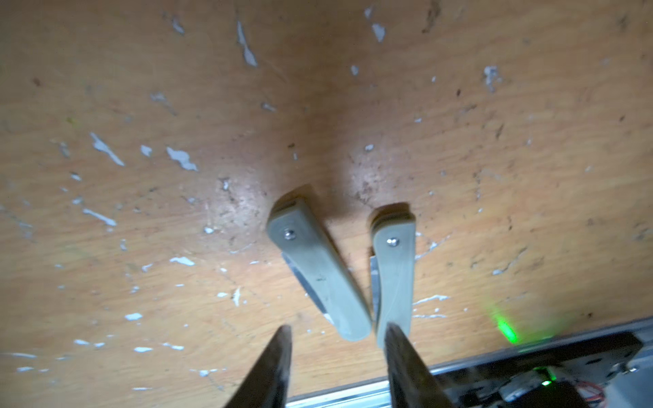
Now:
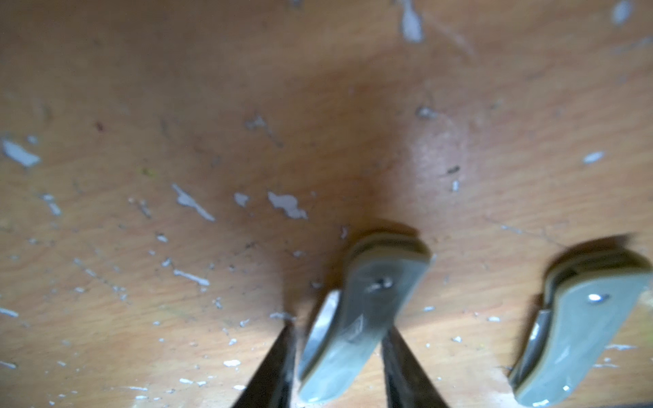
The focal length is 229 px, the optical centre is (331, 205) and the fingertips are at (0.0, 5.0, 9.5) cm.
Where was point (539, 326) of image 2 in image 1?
[374, 271]
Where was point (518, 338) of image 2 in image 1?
[369, 288]
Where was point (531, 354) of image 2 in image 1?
[377, 296]
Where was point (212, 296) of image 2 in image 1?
[117, 237]
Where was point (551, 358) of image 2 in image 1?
[385, 296]
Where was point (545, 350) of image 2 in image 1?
[381, 289]
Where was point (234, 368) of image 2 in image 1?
[136, 323]
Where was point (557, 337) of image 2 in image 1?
[382, 276]
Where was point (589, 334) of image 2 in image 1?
[399, 272]
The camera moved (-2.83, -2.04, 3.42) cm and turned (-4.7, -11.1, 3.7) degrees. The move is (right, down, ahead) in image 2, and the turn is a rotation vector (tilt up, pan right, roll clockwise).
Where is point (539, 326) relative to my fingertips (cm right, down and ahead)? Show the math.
In image 1: (374, 271)
Lens distortion: small
Corrected for the turn = (374, 271) rotated by (4.7, 11.1, -3.7) degrees = (425, 250)
Shift in x = 425 - 539 = -114 px
Pixels from centre = 425 - 331 = 94 px
Depth = (focal length × move right - pixels from centre × move ahead) / shift = (229 × (-2.83) - 94 × 3.42) / (-114) = (-648.07 - 321.48) / (-114) = -969.55 / (-114) = 8.5 cm
Right of the camera ≈ 7.7 cm
Down from the camera ≈ 4.2 cm
Offset = (right, down, depth) - fingertips = (7.7, 4.2, 8.5) - (0.0, 5.0, 9.5) = (7.7, -0.8, -1.0) cm
If I closed now, would that point be between the fingertips? no
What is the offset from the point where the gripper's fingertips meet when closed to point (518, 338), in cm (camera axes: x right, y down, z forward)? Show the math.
In image 1: (369, 288)
Lens distortion: small
Corrected for the turn = (369, 288) rotated by (4.7, 11.1, -3.7) degrees = (420, 267)
Shift in x = 420 - 518 = -98 px
Pixels from centre = 420 - 331 = 89 px
Depth = (focal length × move right - pixels from centre × move ahead) / shift = (229 × (-2.83) - 89 × 3.42) / (-98) = (-648.07 - 304.38) / (-98) = -952.45 / (-98) = 9.7 cm
Right of the camera ≈ 7.9 cm
Down from the camera ≈ 5.3 cm
Offset = (right, down, depth) - fingertips = (7.9, 5.3, 9.7) - (0.0, 5.0, 9.5) = (7.9, 0.3, 0.2) cm
If I closed now, would that point be between the fingertips? no
